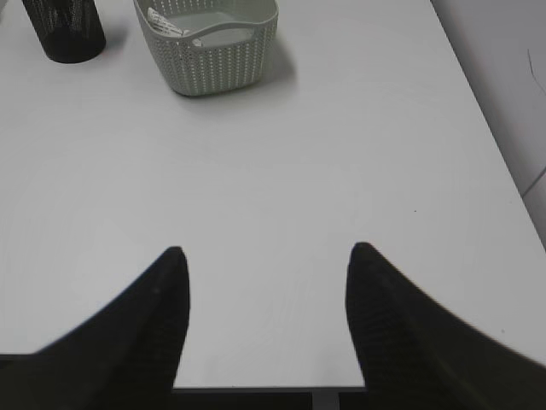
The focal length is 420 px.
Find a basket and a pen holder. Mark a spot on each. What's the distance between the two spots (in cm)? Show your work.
Basket: pixel (184, 61), depth ≈ 44.6 cm
Pen holder: pixel (66, 25), depth ≈ 50.0 cm
Difference across the image ≈ 16.2 cm
Depth difference = 50.0 − 44.6 = 5.4 cm
Straight-line distance = √(difference across the image² + depth difference²) = √(16.2² + 5.4²) = 17.1 cm
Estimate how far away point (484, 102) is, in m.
0.516
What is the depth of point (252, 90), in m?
0.509
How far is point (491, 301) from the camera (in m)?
0.353
